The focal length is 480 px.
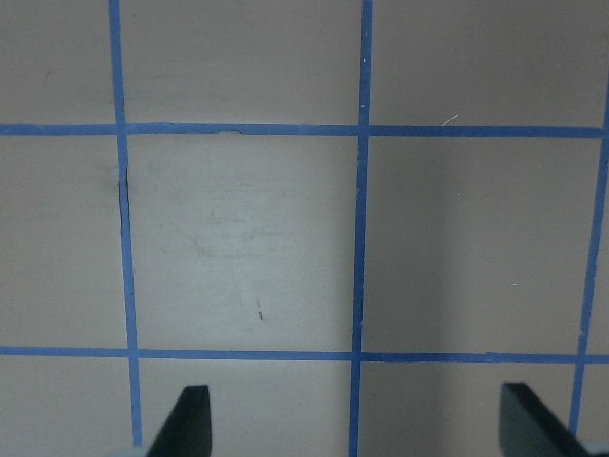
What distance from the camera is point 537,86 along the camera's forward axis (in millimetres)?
457

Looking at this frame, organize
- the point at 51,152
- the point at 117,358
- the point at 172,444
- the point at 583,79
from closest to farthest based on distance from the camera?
the point at 172,444 < the point at 583,79 < the point at 51,152 < the point at 117,358

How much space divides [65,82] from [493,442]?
1.939 ft

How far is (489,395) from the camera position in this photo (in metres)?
0.517

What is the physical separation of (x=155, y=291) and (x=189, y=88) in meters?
0.212

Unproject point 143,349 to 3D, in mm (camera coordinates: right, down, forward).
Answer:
(-174, 131, 521)

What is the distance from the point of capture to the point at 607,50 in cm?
44.8

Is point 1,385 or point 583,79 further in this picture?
point 1,385

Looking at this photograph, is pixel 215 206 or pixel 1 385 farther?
pixel 1 385

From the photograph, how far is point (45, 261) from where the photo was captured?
50.6cm

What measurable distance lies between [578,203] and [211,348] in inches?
16.25

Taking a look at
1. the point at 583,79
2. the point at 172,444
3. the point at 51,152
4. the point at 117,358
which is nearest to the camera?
the point at 172,444

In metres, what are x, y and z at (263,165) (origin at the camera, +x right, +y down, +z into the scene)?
(-0.041, -0.063, 0.481)

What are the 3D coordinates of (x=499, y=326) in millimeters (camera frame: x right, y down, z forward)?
(208, 104, 503)

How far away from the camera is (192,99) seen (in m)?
0.471

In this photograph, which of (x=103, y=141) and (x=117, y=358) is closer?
(x=103, y=141)

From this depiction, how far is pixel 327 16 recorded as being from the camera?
0.452 m

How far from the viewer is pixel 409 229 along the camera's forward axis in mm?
487

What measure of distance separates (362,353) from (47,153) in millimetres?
386

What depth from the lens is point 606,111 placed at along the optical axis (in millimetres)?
459

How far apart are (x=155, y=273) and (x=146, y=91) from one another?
0.609 feet

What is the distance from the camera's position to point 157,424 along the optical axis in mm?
537

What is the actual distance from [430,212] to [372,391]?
207mm
